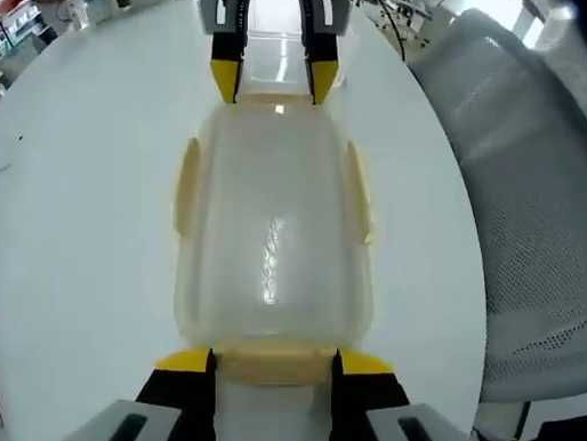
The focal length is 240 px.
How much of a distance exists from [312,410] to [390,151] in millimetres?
207

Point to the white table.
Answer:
[63, 185]

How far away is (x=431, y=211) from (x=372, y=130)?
89 mm

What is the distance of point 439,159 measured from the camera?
206 mm

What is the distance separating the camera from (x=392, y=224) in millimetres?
168

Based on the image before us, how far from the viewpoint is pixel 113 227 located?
0.14 m

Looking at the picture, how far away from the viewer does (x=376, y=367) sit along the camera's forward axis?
0.260 feet

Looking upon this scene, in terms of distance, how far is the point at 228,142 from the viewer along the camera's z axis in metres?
0.16

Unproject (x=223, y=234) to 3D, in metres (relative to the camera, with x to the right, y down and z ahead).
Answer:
(-0.041, 0.008, 0.136)

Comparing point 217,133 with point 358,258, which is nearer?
point 358,258

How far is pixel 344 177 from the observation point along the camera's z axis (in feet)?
0.53

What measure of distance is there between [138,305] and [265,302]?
0.08m

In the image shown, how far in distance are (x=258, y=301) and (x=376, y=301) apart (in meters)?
0.08

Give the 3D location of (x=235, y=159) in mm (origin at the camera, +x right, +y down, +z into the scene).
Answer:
(-39, -42, 158)

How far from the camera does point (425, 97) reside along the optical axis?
252 mm

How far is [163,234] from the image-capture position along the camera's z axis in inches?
5.71

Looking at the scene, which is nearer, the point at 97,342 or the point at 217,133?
the point at 97,342

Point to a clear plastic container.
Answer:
(274, 230)

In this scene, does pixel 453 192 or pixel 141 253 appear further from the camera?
pixel 453 192

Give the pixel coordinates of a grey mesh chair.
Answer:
[529, 206]
